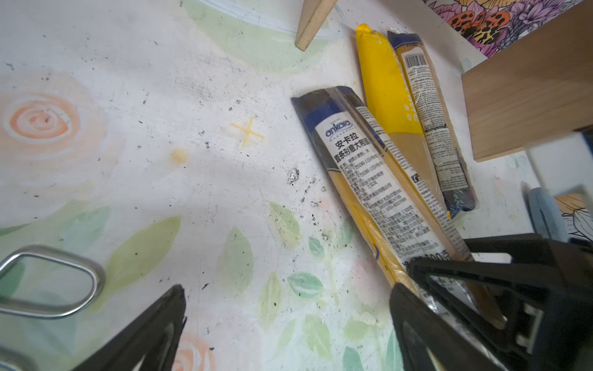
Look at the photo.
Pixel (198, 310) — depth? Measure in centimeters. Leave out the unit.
14.9
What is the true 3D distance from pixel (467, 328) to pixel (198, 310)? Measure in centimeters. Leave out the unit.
19.5
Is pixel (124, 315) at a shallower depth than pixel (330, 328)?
Yes.
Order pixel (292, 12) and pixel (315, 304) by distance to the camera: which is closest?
pixel (315, 304)
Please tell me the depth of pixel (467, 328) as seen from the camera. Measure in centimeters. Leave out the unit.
15.1
